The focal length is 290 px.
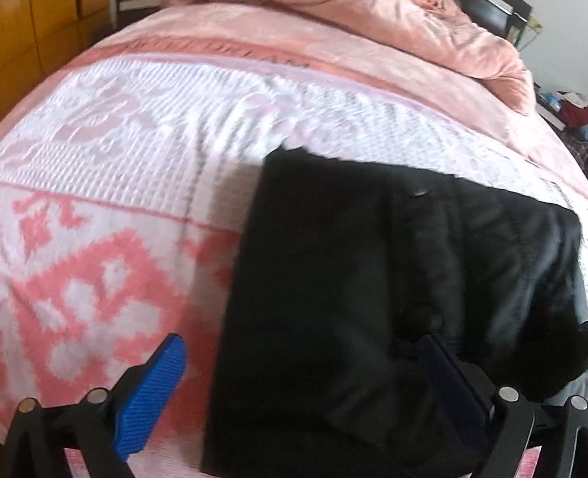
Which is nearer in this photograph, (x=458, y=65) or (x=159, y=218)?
(x=159, y=218)

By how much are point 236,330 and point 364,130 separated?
31.4 cm

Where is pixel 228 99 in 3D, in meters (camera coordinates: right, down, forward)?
(-0.088, -0.188, 0.354)

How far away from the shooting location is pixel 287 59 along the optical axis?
47.3 cm

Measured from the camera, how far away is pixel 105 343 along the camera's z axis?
0.552ft

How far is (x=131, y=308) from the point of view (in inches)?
7.37

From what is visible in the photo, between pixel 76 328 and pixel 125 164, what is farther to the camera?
pixel 125 164

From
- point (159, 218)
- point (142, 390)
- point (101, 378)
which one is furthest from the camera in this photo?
point (159, 218)

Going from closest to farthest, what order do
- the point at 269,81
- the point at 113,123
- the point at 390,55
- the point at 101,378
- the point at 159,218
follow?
the point at 101,378, the point at 159,218, the point at 113,123, the point at 269,81, the point at 390,55

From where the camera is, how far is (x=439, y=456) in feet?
0.310

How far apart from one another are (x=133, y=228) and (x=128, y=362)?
0.112 metres

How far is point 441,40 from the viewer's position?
653 mm

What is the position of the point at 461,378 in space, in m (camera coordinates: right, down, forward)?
(0.050, 0.041, 0.069)

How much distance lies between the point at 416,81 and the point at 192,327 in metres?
0.669

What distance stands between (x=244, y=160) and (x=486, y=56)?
91.6 centimetres

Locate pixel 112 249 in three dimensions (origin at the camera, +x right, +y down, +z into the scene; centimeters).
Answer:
(-15.1, 0.7, 20.9)

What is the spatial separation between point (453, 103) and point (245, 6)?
0.748 meters

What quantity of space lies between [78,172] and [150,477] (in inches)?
11.40

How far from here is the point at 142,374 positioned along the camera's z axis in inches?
3.04

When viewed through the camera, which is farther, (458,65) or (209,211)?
(458,65)

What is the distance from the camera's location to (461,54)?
664 mm

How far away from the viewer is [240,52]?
1.520 ft

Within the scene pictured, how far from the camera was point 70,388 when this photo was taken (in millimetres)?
140
